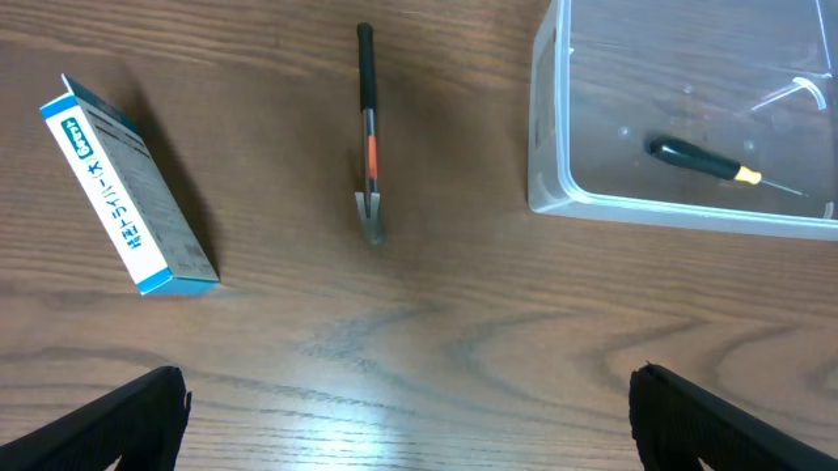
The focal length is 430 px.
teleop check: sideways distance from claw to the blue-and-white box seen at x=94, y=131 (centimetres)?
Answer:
20 centimetres left.
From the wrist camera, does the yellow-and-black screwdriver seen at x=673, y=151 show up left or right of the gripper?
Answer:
Right.
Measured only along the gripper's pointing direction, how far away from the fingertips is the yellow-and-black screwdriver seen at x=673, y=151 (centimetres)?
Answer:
29 centimetres.
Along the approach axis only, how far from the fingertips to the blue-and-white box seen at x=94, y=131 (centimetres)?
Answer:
19 centimetres.
